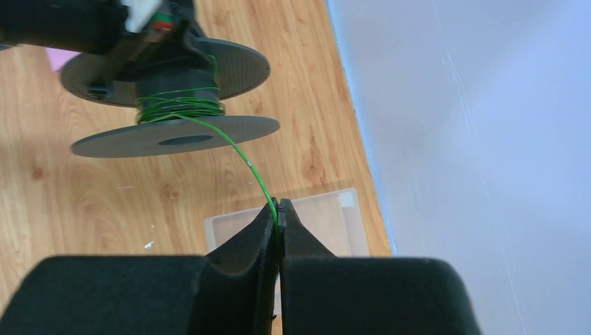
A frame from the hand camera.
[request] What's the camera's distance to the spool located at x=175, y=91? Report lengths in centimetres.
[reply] 26.5
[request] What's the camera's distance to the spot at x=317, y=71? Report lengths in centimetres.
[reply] 66.9
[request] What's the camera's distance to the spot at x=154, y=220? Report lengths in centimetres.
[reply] 45.9
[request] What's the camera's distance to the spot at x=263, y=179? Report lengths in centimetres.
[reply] 56.1
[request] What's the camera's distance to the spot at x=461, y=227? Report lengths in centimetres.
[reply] 54.7
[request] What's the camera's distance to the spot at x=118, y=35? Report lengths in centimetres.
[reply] 15.0
